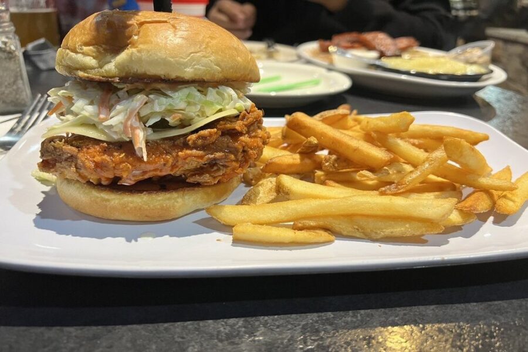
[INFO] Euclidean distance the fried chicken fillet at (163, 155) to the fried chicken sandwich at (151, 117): 23 millimeters
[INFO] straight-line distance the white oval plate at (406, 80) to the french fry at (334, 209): 331 millimeters
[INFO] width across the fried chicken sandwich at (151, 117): 127 millimeters
